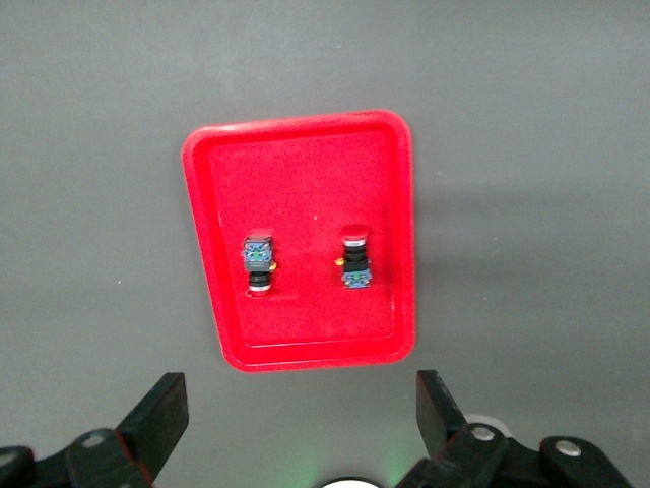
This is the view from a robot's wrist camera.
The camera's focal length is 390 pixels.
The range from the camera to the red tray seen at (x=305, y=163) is 0.48 metres.
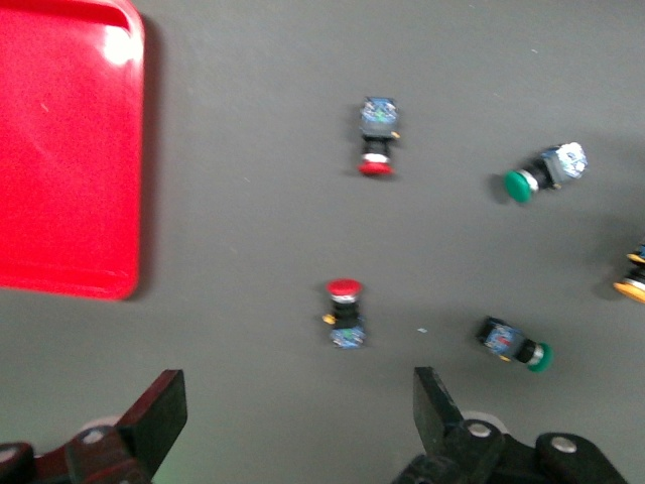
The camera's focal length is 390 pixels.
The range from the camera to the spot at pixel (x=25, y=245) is 0.48 metres.
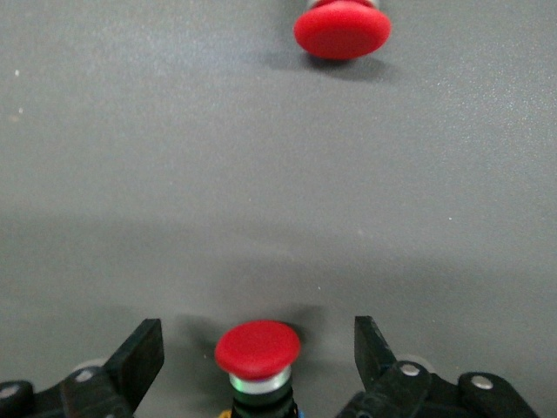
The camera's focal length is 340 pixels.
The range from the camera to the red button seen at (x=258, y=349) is 0.15 metres.
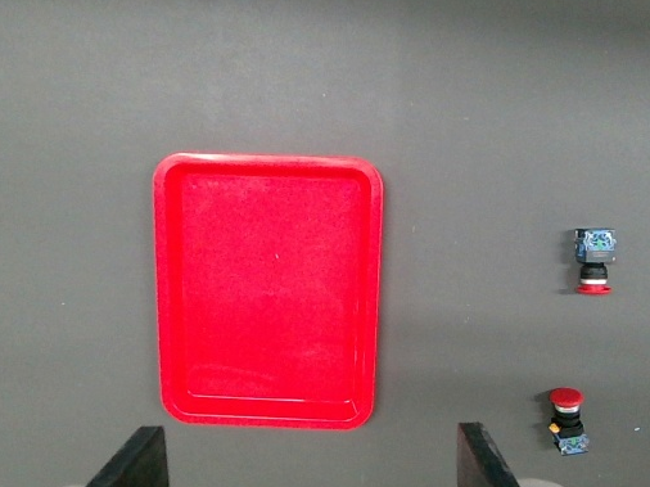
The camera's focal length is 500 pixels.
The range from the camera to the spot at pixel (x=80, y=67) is 0.60 metres.
